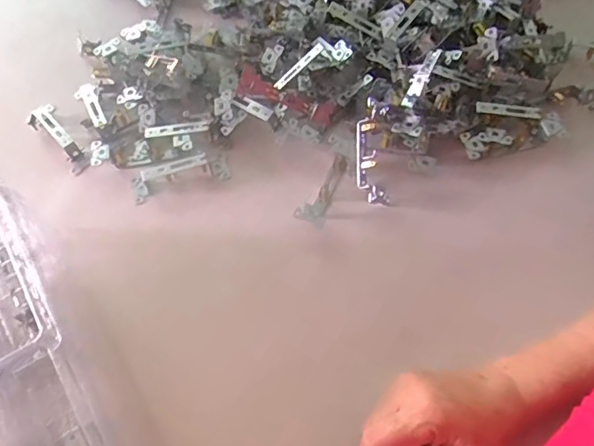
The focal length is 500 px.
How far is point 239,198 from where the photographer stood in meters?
0.537

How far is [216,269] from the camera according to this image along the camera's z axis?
0.502m

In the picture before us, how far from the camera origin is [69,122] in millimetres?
583

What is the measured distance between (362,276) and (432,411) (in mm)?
172

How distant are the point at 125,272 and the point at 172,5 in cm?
37.9

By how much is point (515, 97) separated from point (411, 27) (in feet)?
0.447

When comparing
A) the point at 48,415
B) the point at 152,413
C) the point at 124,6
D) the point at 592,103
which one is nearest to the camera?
the point at 48,415

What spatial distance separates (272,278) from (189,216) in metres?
0.111

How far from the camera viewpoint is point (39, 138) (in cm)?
58.0

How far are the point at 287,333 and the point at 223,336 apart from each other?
62 mm

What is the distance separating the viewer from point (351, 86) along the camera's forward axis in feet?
1.864

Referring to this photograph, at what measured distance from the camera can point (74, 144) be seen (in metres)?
0.552

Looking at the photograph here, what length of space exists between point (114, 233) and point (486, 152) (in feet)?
1.305

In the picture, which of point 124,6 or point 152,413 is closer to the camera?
point 152,413

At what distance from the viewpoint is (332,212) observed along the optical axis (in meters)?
0.517

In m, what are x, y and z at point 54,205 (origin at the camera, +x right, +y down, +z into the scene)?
(-0.262, -0.019, 0.541)

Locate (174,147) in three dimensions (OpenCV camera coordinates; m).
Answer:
(-0.133, -0.081, 0.546)

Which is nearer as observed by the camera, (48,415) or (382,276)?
(48,415)

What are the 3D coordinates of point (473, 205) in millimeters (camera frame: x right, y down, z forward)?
(185, -17, 532)

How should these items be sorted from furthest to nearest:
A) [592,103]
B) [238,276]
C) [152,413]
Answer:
[592,103] → [238,276] → [152,413]

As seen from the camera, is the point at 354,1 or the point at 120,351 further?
the point at 354,1

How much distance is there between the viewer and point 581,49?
58.9 centimetres

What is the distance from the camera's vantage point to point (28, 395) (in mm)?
358
